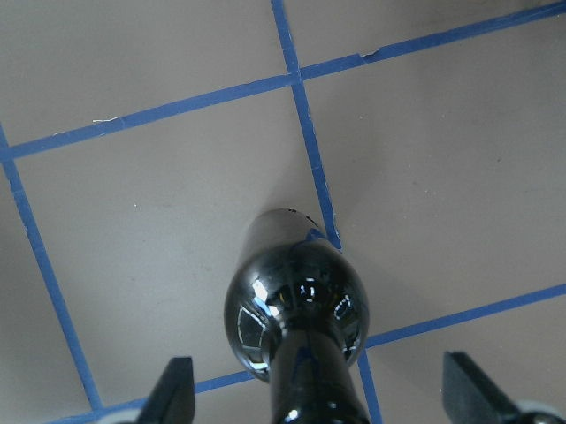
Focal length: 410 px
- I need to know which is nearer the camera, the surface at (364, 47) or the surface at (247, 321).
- The surface at (247, 321)
